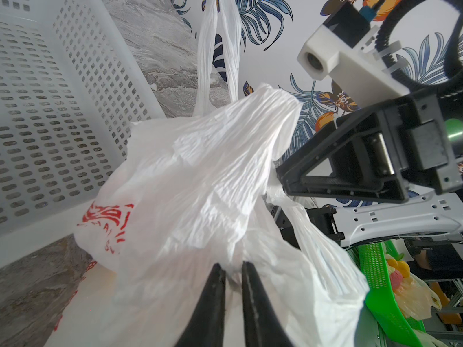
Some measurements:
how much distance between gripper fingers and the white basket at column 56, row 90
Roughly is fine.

Distance is 0.35 m.

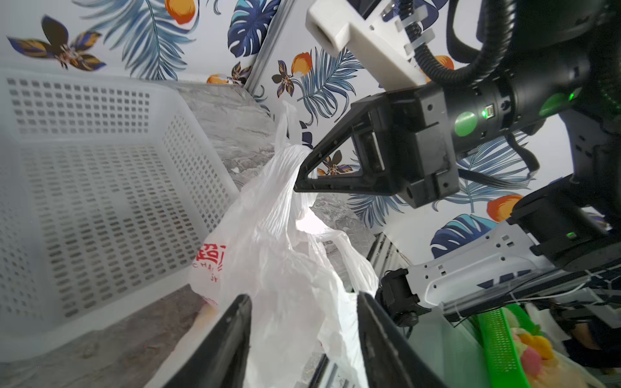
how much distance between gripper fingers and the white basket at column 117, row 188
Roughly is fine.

Distance is 0.41 m.

